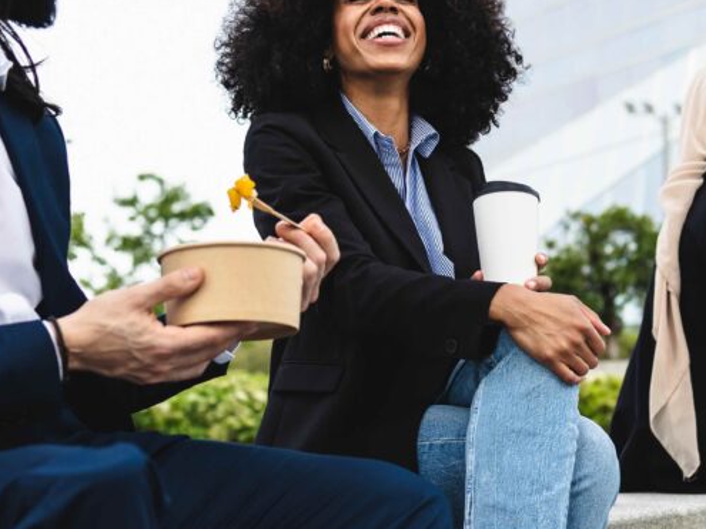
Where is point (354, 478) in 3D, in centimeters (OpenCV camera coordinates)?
(0, 29, 180)

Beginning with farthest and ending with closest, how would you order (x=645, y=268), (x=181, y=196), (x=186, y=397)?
1. (x=645, y=268)
2. (x=181, y=196)
3. (x=186, y=397)

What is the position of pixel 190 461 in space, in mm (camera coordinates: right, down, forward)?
(-222, 271, 1830)

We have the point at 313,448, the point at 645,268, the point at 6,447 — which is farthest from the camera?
the point at 645,268

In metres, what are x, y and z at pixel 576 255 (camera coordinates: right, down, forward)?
(4.15, -0.16, 24.04)

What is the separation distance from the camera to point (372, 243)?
105 inches

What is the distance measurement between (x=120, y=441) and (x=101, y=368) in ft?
0.82

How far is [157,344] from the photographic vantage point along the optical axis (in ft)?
5.55

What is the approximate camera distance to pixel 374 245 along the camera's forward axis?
2659mm

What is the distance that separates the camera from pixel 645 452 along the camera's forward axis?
3.39 metres

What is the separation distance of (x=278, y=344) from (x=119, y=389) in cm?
75

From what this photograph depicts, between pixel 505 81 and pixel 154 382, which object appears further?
pixel 505 81

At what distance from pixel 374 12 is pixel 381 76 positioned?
16 cm

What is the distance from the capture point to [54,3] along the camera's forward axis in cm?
201

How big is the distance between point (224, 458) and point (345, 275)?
2.32 ft

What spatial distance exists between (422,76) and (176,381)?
146 cm

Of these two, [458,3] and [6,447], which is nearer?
[6,447]

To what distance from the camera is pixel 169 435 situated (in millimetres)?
1901

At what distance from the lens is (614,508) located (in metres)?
3.02

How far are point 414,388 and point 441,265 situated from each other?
0.36 m

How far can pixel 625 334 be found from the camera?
81.2ft

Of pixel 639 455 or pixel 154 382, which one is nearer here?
pixel 154 382

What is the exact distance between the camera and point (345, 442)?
2487mm
